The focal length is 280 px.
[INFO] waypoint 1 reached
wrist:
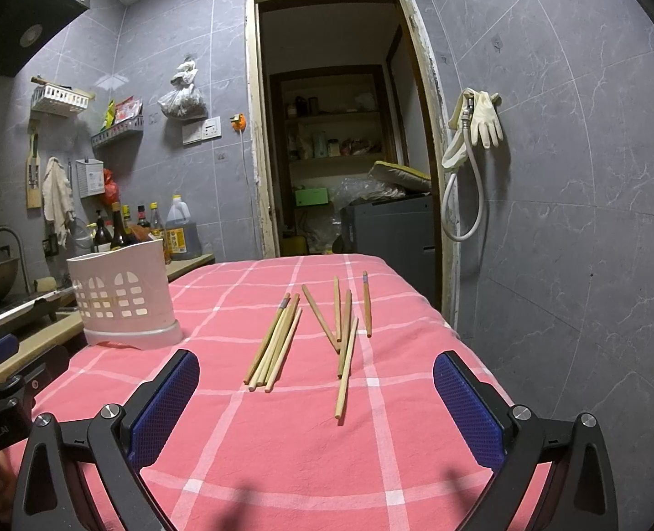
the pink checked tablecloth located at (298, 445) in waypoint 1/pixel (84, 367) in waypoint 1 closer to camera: the pink checked tablecloth located at (298, 445) in waypoint 1
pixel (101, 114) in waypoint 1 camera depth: 0.847 metres
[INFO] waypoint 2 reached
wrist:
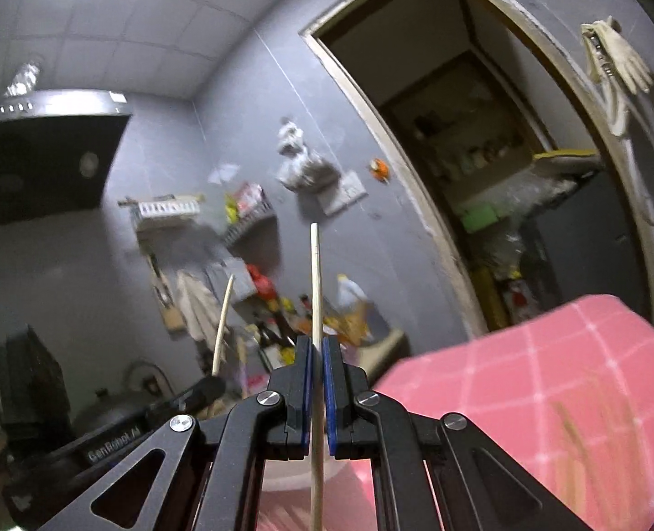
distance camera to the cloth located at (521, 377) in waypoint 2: 0.290 metres
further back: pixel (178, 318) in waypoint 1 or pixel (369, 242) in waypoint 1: pixel (369, 242) in waypoint 1
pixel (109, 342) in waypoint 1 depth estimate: 0.291 metres
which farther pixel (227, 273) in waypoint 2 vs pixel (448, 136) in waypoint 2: pixel (448, 136) in waypoint 2
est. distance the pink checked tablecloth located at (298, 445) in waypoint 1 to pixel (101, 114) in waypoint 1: 1.501 metres
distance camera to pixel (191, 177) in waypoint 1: 0.984 metres
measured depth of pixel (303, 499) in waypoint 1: 0.105 metres
